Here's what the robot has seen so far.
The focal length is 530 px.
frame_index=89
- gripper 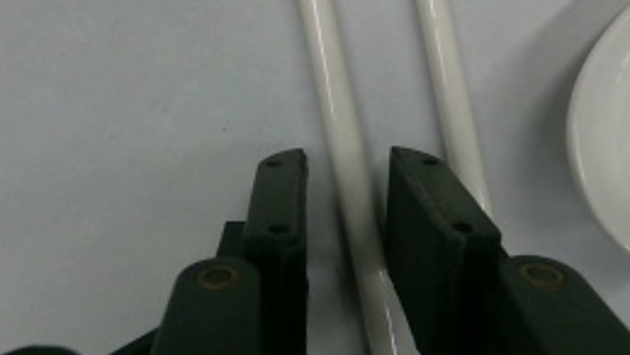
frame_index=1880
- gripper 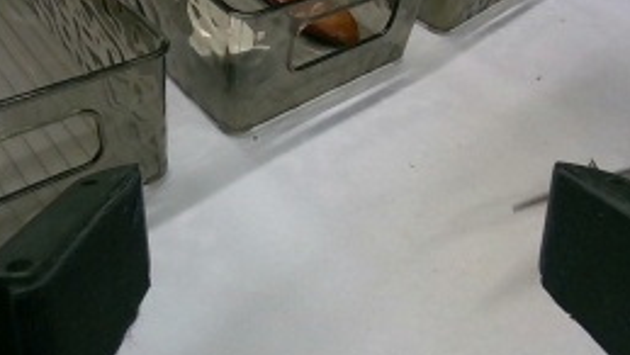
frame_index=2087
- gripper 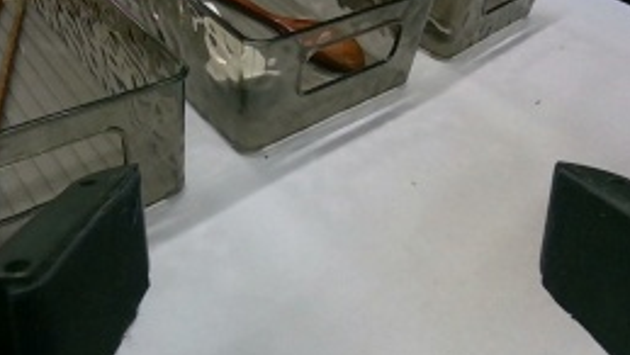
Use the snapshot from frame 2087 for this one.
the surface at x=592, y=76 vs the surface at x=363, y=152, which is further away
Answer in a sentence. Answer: Of the two, the surface at x=592, y=76 and the surface at x=363, y=152, the farther is the surface at x=592, y=76.
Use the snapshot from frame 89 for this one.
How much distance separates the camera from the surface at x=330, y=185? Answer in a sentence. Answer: The depth of the surface at x=330, y=185 is 4.4 inches.
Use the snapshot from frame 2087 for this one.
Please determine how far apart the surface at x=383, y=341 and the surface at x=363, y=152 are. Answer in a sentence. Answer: The direct distance between the surface at x=383, y=341 and the surface at x=363, y=152 works out to 4.9 inches.
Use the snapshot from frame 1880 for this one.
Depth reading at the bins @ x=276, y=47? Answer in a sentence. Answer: As far as I can tell, the bins @ x=276, y=47 are 10.1 inches from the camera.
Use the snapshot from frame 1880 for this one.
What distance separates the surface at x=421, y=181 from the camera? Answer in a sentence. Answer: Measured from the camera, the surface at x=421, y=181 is 11.4 inches away.
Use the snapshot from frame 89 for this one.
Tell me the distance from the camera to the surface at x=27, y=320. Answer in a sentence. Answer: The estimated depth of the surface at x=27, y=320 from the camera is 4.4 inches.
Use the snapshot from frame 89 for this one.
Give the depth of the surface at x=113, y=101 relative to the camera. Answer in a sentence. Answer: The surface at x=113, y=101 has a depth from the camera of 4.2 inches.
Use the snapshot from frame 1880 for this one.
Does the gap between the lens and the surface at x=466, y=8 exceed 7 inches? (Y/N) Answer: Y
